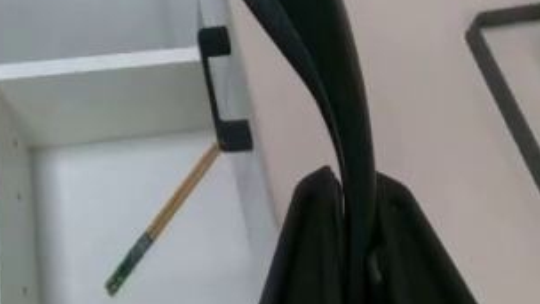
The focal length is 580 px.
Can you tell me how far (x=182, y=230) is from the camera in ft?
2.153

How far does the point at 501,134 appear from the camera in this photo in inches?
9.85

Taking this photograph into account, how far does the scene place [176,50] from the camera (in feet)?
2.047

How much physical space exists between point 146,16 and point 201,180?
640mm

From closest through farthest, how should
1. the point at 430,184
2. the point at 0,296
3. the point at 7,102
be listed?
the point at 430,184, the point at 0,296, the point at 7,102

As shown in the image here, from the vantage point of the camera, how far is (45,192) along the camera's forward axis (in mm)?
672

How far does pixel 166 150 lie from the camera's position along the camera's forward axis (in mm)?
703

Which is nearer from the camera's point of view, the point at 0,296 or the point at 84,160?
the point at 0,296

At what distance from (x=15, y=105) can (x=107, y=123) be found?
0.320 ft

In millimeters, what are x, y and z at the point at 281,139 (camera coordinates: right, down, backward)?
(5, -5, -248)

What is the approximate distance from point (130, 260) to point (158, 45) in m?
0.647

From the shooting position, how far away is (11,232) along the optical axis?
54.3cm

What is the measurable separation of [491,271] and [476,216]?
2.4cm

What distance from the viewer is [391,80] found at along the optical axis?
25.7 cm

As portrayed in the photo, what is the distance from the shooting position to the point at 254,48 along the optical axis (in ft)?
0.889

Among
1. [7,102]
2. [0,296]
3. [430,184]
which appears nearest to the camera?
[430,184]

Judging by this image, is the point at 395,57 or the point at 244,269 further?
the point at 244,269

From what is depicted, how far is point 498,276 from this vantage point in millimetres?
228

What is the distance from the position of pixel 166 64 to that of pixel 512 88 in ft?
1.384

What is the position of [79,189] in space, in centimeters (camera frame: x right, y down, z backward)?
(-21.7, 4.4, -67.6)

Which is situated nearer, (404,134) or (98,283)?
(404,134)

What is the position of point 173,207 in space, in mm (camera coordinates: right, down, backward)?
(-110, 64, -667)

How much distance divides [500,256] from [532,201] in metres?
0.030
